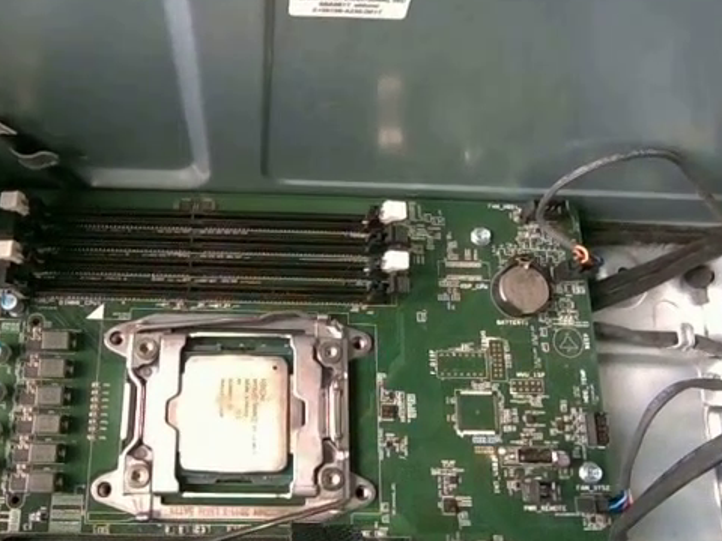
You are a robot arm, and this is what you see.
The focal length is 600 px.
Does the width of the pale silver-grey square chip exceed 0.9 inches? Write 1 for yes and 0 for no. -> 1
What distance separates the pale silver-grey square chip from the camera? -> Estimated at 9 inches.
